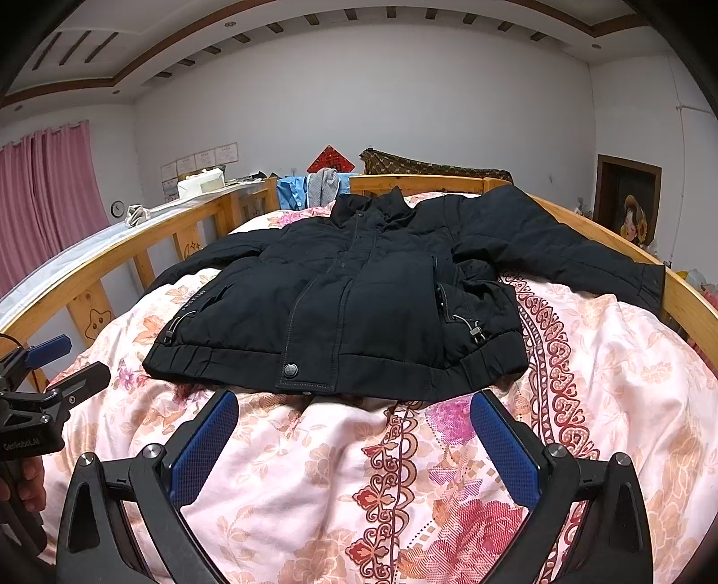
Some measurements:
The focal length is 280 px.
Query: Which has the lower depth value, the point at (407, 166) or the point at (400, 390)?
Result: The point at (400, 390).
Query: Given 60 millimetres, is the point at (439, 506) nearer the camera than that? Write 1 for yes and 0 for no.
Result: 0
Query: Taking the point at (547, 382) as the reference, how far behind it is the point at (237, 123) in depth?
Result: 1970 millimetres.
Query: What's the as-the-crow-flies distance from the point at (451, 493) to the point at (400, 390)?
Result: 84 millimetres.
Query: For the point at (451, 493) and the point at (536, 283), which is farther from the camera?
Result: The point at (536, 283).
